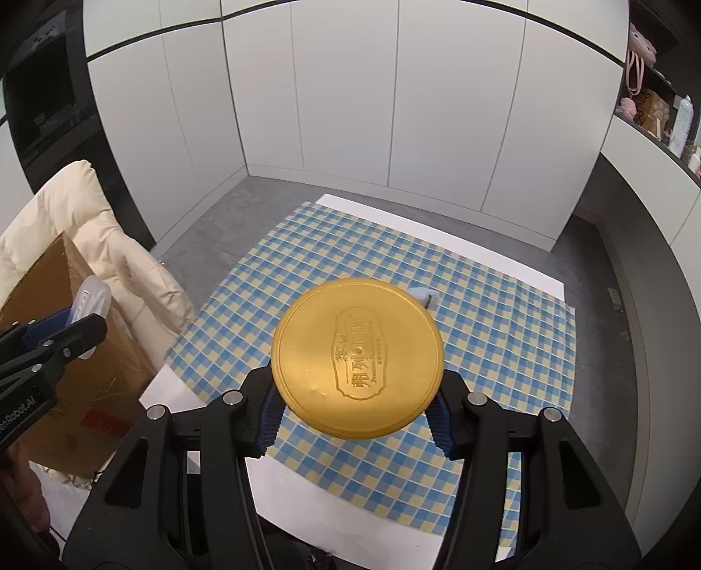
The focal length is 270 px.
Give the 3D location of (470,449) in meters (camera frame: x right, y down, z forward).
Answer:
(0.036, 0.052, 0.063)

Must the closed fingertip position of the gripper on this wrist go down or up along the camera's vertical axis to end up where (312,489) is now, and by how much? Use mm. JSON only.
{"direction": "down", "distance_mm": 203}

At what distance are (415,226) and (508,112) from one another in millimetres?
762

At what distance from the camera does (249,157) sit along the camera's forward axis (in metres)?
1.446

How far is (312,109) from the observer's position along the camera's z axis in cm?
109.1

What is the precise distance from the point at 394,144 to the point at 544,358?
105.1cm

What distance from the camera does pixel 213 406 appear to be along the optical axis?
0.229 ft

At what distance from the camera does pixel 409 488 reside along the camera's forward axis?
230 millimetres

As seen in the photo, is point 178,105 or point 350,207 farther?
point 178,105

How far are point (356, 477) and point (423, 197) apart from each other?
1.215m

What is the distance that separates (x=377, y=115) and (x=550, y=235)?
3.268 ft

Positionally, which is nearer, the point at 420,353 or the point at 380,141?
the point at 420,353

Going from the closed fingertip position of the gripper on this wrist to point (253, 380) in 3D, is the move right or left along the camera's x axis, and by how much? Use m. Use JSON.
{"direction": "left", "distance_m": 0.036}

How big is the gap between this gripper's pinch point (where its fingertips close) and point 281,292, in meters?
0.300

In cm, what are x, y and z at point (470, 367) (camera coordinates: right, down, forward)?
(16.2, 12.3, 32.6)

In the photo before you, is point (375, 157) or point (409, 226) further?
point (375, 157)

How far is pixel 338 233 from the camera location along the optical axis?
493 millimetres

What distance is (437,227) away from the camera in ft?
3.999

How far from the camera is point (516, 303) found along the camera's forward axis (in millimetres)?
389

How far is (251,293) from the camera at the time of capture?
406 millimetres

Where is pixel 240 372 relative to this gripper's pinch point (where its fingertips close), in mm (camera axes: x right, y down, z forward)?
(-149, 92, 193)

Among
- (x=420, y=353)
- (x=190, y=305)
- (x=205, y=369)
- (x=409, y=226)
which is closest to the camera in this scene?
(x=420, y=353)

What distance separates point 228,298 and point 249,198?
1.152 metres

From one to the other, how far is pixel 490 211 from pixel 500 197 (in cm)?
9.2

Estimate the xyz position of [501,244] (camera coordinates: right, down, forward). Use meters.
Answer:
(0.725, -0.156, 1.156)

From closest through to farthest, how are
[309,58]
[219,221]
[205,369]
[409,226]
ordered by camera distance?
1. [205,369]
2. [409,226]
3. [309,58]
4. [219,221]

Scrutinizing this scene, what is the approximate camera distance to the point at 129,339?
31.6 centimetres
